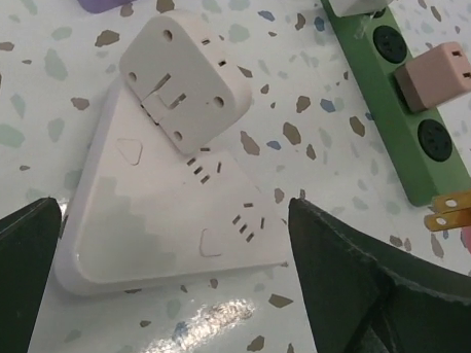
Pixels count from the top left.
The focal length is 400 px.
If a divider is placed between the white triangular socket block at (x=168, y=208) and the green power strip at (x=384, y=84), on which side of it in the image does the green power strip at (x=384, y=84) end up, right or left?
Right.
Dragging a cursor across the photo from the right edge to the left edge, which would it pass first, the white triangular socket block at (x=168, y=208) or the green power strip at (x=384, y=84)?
The green power strip.
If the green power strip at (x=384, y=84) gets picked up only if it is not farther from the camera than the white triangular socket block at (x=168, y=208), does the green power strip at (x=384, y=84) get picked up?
No.
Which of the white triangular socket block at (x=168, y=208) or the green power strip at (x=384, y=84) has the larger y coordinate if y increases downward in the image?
The white triangular socket block.
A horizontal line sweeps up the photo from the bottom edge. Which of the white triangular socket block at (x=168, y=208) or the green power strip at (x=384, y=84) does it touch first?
The white triangular socket block.
